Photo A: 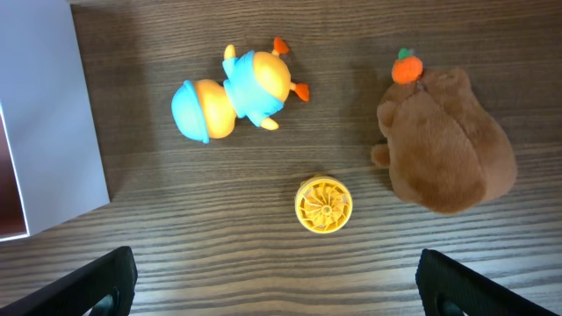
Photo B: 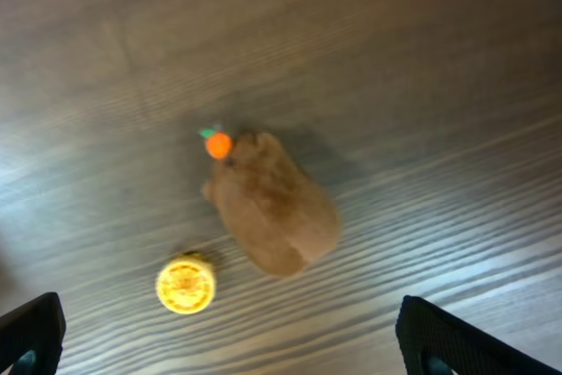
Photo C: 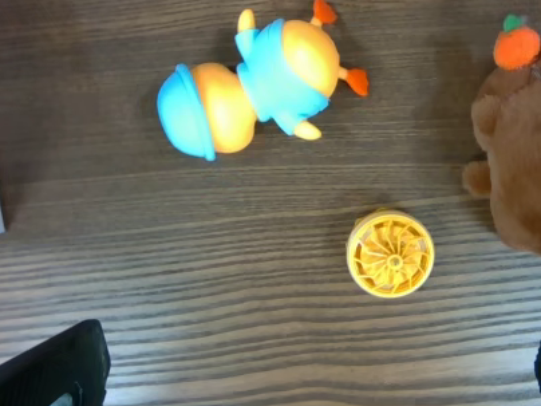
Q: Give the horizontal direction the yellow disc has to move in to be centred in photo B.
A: Right
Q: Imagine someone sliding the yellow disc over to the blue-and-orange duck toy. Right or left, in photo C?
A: Left
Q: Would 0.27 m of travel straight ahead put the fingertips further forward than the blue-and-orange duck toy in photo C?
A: Yep
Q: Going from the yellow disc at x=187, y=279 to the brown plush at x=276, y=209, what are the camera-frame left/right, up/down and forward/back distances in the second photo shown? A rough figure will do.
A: 0.07 m to the right, 0.07 m up and 0.07 m back
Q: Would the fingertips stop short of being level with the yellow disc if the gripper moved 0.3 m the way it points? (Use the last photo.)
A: Nope
